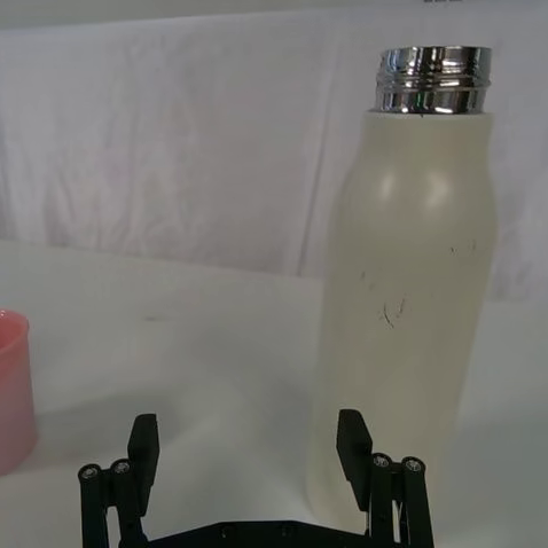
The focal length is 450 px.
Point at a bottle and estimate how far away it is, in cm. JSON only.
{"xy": [414, 221], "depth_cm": 16.5}
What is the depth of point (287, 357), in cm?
39.3
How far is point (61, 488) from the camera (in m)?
0.260
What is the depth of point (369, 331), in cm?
18.5
